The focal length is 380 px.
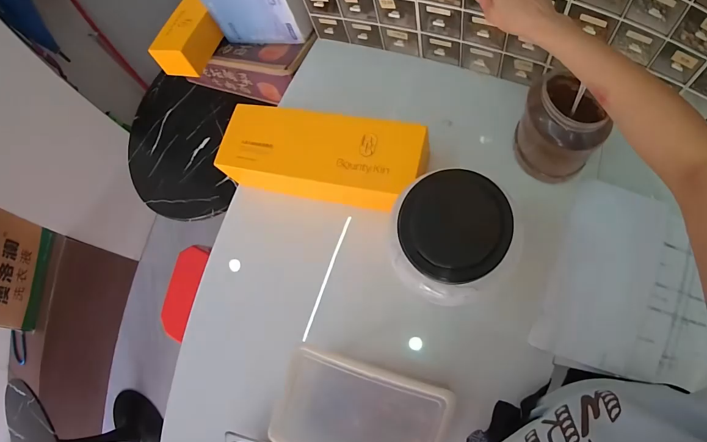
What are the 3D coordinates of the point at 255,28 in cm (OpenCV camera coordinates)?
(-22.5, -39.8, 70.4)

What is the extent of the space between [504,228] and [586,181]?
0.309 m

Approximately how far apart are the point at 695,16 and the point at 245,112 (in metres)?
0.746

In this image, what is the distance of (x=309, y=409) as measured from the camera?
0.448 m

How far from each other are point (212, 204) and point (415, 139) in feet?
1.682

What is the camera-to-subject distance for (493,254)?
0.355 meters

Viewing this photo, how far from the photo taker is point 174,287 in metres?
1.000

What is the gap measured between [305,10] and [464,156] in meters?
0.419

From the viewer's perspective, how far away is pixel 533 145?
489 mm

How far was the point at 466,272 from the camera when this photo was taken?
1.188 feet

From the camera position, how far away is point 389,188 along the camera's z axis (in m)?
0.520

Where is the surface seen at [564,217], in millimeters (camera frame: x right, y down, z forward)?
(335, -1, 533)

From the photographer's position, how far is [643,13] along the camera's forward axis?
335 millimetres

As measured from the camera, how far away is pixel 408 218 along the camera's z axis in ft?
1.276

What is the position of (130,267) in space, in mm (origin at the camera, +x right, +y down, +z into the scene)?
(-1195, 261, 1716)

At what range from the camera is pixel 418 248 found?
14.80 inches

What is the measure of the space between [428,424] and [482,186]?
33.1 cm

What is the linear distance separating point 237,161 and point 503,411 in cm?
53.2
